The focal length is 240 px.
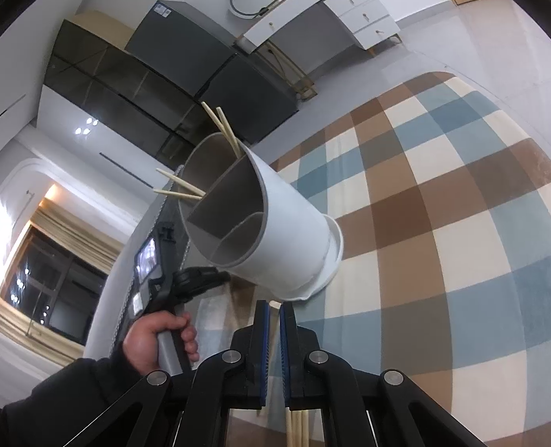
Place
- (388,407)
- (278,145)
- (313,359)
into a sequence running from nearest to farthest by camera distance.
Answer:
(388,407) → (313,359) → (278,145)

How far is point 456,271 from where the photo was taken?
15.8cm

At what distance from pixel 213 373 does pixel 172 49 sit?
189.1cm

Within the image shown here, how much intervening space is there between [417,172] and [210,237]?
9.69 inches

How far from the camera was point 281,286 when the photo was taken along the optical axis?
241mm

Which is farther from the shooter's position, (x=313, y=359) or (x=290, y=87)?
(x=290, y=87)

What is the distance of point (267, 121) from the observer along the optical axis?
5.712 ft

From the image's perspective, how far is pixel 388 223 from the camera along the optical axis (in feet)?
0.78

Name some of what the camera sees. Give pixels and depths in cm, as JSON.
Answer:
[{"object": "holder", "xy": [288, 228], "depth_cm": 20.9}]

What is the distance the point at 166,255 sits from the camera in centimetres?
28.3

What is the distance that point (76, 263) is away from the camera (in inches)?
125.32

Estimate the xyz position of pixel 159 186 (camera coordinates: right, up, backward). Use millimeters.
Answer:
(-1251, 423, -2387)

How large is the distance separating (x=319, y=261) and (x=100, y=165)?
2.87m

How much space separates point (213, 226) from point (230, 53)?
1.59 metres

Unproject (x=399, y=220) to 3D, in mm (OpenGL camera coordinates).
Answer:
(128, 6, -229)

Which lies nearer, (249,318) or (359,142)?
(249,318)

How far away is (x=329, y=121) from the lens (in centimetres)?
123.5

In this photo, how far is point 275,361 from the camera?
0.768 ft
